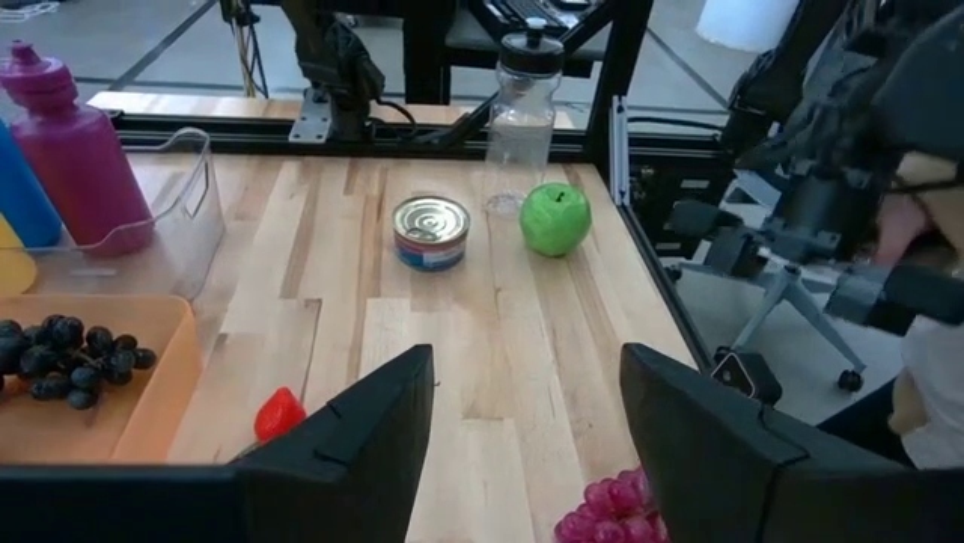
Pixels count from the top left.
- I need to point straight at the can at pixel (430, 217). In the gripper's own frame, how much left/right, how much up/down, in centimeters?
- left 7.3 cm and down 6.8 cm
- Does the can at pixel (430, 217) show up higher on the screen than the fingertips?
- yes
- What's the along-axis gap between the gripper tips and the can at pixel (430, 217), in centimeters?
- around 42.9 cm
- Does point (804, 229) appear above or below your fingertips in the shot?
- above
